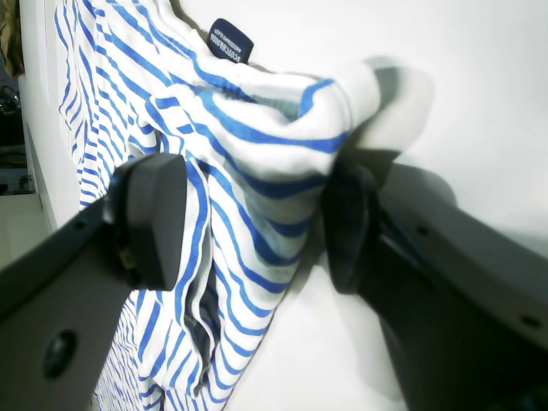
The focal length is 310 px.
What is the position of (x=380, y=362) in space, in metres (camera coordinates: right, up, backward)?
(0.033, -0.050, -0.101)

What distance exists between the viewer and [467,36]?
0.234ft

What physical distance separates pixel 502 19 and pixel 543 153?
0.03 m

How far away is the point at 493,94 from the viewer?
70 millimetres

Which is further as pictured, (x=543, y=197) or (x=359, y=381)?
(x=359, y=381)

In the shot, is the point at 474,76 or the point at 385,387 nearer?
the point at 474,76

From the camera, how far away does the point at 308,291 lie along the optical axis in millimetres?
114

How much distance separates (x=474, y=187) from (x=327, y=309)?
0.205ft

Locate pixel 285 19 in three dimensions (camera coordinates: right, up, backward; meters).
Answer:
(0.004, 0.063, -0.107)

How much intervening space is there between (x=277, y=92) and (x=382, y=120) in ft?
0.11

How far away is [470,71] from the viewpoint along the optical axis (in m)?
0.07

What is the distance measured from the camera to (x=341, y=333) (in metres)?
0.11

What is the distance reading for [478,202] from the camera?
0.07m

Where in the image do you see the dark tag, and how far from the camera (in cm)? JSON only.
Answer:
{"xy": [229, 40], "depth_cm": 12.3}

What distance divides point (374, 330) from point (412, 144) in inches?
2.30

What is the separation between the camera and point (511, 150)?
6.9cm

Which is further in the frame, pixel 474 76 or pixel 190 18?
pixel 190 18

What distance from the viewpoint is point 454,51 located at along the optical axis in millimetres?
74
